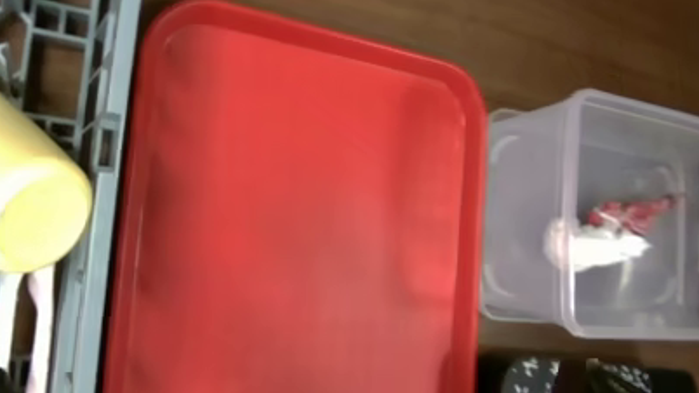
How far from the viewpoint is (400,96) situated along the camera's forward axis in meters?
0.472

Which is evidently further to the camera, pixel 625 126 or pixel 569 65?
pixel 569 65

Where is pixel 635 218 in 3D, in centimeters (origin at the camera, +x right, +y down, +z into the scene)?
(28.1, 2.1, 59.6)

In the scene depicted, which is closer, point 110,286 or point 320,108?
point 110,286

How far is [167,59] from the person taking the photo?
37.3 centimetres

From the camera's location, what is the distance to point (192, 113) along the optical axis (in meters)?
0.381

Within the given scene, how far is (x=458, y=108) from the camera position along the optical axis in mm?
502

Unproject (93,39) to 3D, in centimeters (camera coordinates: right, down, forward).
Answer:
(-16.1, -9.9, 33.5)

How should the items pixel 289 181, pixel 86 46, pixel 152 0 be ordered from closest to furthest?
pixel 86 46 < pixel 152 0 < pixel 289 181

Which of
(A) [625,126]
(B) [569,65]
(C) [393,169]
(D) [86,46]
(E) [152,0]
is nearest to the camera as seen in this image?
(D) [86,46]

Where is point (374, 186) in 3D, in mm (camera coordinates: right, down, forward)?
(19, -8, 456)

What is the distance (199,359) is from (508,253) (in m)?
0.262

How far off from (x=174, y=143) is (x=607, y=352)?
0.478 m

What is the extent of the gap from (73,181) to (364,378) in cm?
28.6

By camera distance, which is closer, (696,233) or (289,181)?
(289,181)

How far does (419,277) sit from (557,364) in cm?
18.1

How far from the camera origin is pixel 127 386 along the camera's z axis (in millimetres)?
352

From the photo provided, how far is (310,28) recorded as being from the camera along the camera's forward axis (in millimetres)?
416

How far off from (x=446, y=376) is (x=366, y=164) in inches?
7.54

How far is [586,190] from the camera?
0.581 metres

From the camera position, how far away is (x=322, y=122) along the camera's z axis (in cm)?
43.4

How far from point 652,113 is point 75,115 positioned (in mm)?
448

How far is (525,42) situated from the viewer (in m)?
0.557
